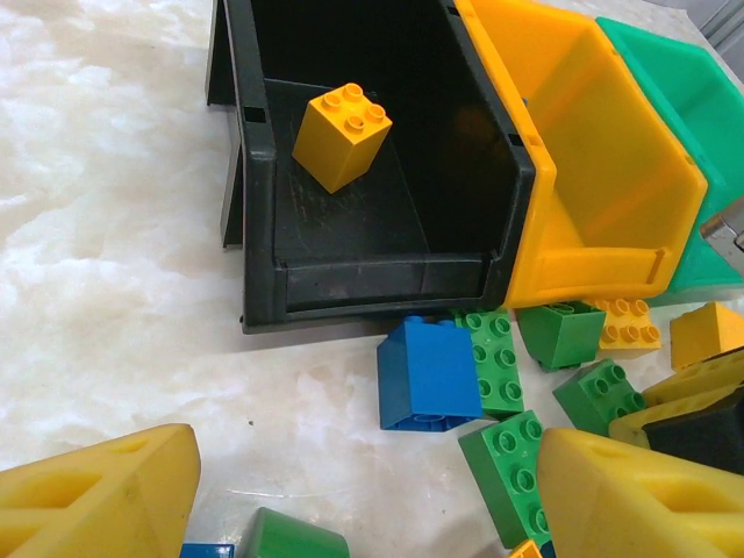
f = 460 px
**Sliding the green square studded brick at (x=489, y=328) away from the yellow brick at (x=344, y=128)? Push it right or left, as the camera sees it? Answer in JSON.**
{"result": "right"}

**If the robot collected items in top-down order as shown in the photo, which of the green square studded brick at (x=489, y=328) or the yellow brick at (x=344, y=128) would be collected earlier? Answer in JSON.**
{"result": "the yellow brick"}

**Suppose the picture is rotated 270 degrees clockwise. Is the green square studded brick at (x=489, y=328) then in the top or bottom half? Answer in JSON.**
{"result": "top"}

